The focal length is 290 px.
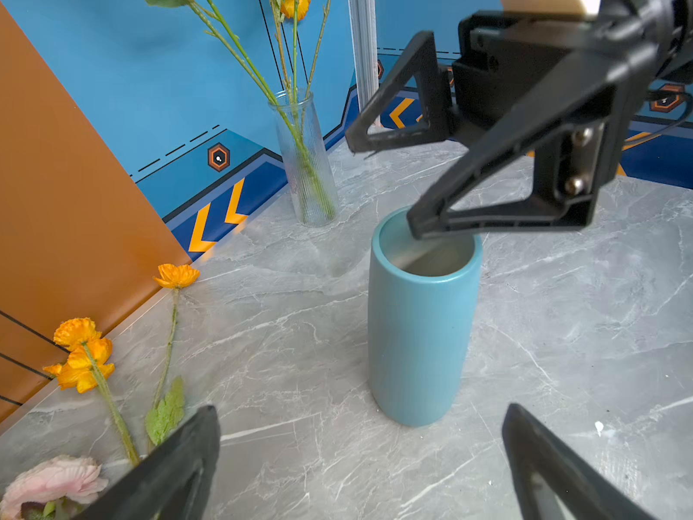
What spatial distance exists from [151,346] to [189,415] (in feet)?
0.421

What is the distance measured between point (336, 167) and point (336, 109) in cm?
18.2

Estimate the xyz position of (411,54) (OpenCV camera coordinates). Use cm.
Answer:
(4.1, -11.8, 17.4)

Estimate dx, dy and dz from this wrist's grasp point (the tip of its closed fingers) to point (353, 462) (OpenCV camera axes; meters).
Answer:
(0.004, 0.145, 0.208)

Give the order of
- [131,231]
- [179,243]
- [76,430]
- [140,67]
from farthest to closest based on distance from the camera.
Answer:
1. [179,243]
2. [131,231]
3. [140,67]
4. [76,430]

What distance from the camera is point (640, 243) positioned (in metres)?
0.416

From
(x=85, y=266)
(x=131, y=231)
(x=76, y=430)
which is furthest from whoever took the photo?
(x=131, y=231)

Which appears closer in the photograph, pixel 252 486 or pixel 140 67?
pixel 252 486

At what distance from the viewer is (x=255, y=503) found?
0.295 meters

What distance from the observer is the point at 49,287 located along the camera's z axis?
0.407m

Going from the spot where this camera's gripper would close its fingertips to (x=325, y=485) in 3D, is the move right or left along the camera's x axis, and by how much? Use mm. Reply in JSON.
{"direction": "left", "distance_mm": 25}

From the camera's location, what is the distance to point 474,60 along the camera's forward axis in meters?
0.169

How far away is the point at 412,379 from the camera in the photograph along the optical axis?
0.788ft

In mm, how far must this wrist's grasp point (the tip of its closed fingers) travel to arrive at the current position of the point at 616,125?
130

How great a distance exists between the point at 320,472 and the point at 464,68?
13.86 inches

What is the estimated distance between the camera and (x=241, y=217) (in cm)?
61.8

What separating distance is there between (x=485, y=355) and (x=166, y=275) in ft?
1.518

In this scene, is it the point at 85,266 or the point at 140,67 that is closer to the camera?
the point at 140,67

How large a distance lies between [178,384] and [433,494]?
0.304 m

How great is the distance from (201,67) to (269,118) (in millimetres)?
149

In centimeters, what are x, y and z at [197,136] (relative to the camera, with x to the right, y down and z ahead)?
(-24.5, -19.1, 49.3)

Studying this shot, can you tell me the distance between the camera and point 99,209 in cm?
42.0

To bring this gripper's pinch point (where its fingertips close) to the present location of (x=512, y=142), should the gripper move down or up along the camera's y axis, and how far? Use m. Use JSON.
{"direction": "up", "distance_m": 0.089}

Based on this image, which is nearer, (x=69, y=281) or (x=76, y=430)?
(x=76, y=430)

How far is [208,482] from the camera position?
3.48 inches

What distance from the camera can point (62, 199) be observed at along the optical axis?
386 mm

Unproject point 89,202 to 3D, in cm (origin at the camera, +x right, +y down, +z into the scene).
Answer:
(-34.4, -7.3, 41.0)
